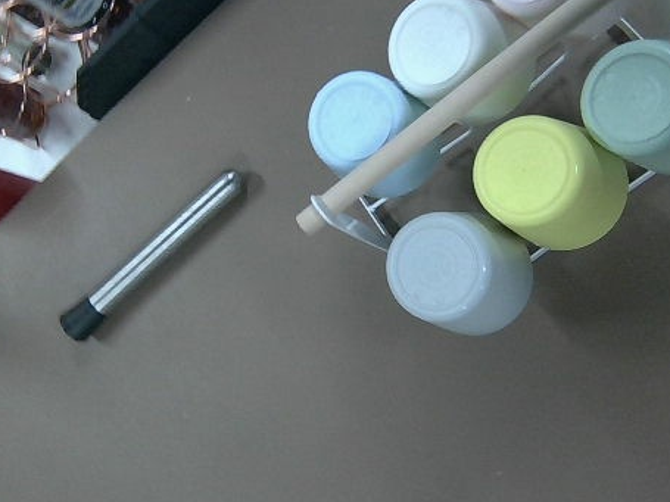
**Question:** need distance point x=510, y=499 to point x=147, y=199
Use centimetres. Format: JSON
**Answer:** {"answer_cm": 42.3}

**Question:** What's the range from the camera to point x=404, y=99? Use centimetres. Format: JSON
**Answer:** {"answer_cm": 38.2}

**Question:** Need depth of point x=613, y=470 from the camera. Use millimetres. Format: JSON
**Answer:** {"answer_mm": 466}

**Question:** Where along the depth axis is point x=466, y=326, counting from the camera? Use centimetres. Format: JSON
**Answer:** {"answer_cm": 36.7}

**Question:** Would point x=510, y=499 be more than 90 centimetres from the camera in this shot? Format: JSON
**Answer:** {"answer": false}

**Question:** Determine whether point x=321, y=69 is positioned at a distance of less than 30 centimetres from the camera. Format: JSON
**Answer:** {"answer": false}

